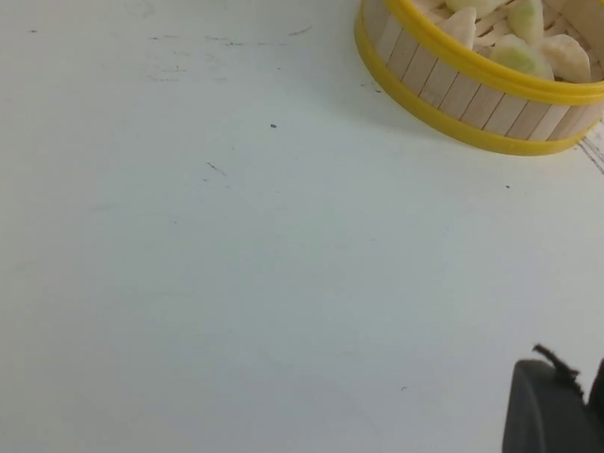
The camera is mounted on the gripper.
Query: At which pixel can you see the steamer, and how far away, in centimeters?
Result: x=489, y=106, 48.3 centimetres
